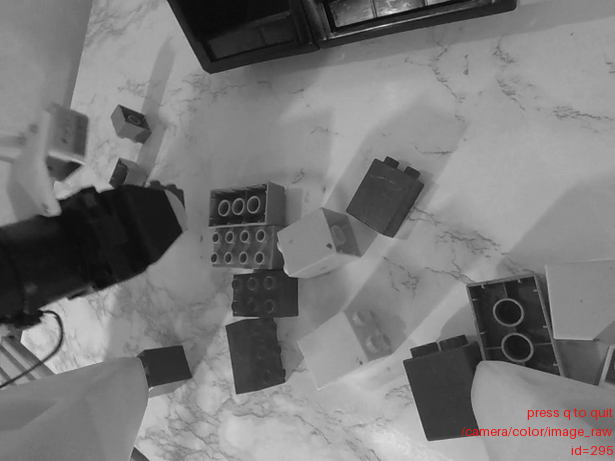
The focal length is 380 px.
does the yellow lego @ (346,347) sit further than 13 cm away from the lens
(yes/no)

Yes

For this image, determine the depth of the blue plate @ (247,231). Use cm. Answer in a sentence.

I'd estimate 28.0 cm.

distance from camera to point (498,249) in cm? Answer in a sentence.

It's 20.1 cm away.

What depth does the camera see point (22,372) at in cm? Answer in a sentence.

I'd estimate 52.8 cm.

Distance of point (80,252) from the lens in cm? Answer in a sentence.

It's 24.3 cm away.

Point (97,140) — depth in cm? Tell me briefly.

Estimated at 49.6 cm.

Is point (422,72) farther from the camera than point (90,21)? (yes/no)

No

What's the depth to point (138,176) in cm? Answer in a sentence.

I'd say 40.3 cm.

